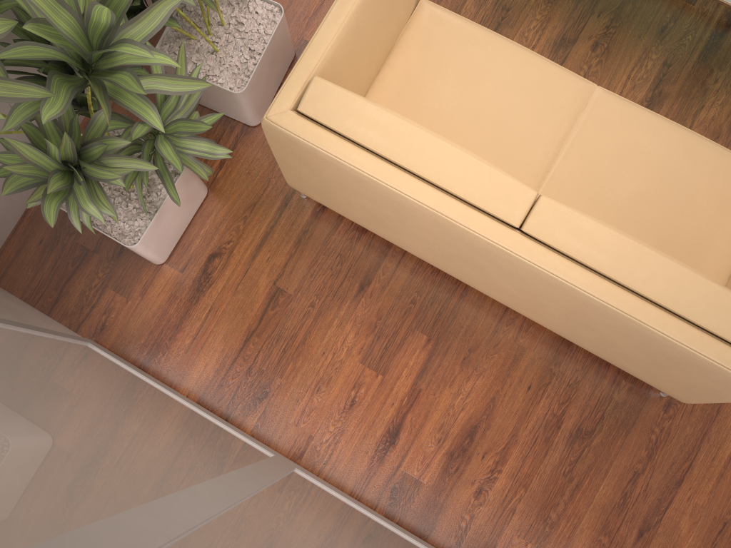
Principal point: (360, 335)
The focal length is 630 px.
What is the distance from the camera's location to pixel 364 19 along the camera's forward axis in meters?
2.13

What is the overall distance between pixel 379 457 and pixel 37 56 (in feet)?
6.11

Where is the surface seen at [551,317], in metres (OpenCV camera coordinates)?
(0.70, -0.06, 2.32)

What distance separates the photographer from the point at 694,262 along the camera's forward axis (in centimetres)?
227

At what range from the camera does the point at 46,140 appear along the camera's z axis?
5.27 feet

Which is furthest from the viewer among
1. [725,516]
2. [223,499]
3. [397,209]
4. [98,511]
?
[725,516]

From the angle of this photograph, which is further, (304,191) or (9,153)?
(304,191)

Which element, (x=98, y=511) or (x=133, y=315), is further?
(x=133, y=315)

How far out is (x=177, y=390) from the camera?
273 cm

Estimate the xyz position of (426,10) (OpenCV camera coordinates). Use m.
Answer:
(0.26, -1.26, 2.44)

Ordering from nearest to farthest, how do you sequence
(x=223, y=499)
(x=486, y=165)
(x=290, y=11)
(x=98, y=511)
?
(x=98, y=511) → (x=223, y=499) → (x=486, y=165) → (x=290, y=11)

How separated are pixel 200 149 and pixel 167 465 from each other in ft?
4.07

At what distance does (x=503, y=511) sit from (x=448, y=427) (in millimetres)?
408

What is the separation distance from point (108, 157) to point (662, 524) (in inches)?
97.6

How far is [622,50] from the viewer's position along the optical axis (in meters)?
2.81

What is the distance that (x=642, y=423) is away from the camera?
8.57 ft

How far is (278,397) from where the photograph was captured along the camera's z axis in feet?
8.88

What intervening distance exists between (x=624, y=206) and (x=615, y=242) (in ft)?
1.70

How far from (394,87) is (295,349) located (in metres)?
1.13

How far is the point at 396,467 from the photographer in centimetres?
264

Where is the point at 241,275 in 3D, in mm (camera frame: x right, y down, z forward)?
(-526, -265, 2780)

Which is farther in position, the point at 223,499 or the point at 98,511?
the point at 223,499

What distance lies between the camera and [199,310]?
9.09 ft
